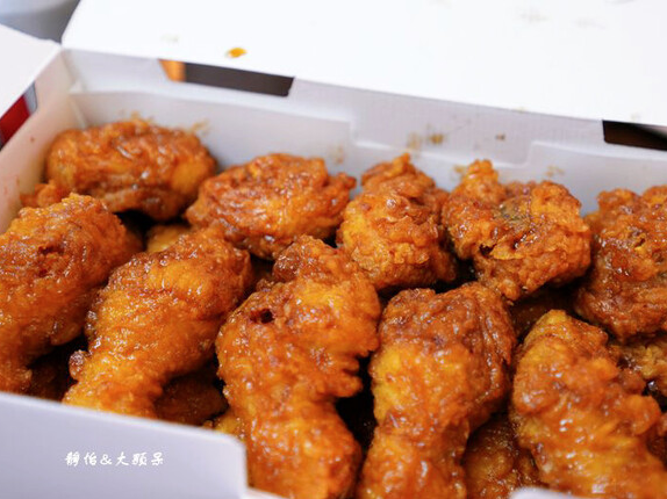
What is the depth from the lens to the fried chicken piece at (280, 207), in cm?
29.8
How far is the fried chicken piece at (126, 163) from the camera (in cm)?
31.1
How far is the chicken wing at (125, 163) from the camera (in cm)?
31.1
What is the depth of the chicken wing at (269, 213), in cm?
29.8
